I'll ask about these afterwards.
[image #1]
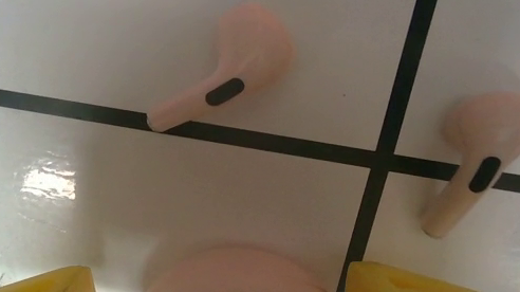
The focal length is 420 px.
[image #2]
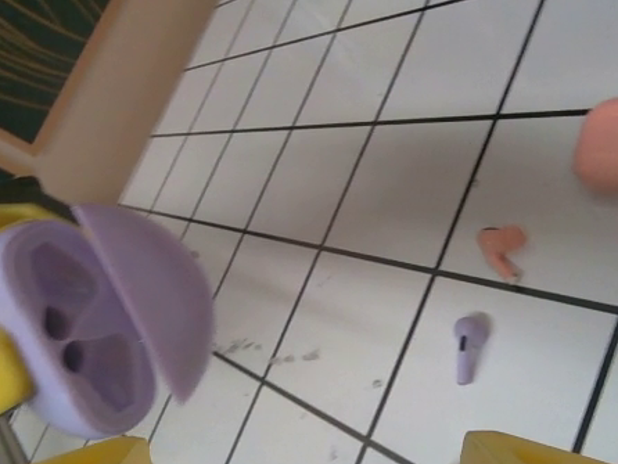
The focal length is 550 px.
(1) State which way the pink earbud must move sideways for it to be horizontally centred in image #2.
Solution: left
